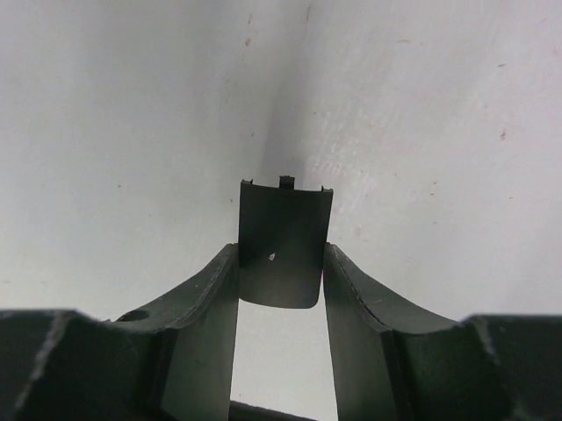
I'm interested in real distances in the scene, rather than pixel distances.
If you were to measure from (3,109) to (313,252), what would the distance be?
6.01 inches

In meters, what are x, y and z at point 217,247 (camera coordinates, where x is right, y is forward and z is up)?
(-0.036, 0.183, -0.019)

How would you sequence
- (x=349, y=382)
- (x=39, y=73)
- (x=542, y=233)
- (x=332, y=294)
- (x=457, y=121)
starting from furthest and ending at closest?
(x=542, y=233) > (x=457, y=121) > (x=39, y=73) > (x=332, y=294) > (x=349, y=382)

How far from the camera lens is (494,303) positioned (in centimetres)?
20.8

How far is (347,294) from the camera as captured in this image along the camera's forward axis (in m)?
0.091

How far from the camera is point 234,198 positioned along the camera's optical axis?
6.87 inches

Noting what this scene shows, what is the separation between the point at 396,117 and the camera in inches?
6.57

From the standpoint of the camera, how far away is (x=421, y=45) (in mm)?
157

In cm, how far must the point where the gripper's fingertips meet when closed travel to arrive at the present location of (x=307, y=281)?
1.9

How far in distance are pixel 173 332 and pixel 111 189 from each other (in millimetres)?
132

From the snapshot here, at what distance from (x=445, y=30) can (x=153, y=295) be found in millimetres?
198

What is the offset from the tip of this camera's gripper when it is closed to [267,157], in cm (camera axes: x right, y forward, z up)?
(-0.7, 2.0, 4.4)

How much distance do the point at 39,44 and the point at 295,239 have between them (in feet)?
0.451

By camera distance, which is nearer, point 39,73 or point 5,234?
point 39,73

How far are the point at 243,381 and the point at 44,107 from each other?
7.31 inches

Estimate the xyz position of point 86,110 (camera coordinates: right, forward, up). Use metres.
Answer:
(-0.090, 0.155, 0.047)

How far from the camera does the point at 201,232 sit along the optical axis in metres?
0.179

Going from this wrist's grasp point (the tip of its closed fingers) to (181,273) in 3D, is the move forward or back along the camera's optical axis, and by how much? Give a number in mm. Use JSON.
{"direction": "forward", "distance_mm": 37}

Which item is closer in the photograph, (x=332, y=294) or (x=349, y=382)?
(x=349, y=382)

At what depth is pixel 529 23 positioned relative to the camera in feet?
0.513

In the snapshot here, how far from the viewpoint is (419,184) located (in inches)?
7.05

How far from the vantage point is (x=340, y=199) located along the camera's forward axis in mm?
179

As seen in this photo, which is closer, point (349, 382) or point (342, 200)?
point (349, 382)

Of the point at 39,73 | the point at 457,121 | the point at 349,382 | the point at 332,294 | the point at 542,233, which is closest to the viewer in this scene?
the point at 349,382

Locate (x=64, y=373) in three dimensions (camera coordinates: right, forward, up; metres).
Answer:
(-0.023, 0.035, -0.017)

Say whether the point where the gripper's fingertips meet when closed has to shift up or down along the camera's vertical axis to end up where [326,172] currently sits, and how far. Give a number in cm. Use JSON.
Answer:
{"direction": "up", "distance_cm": 3.7}
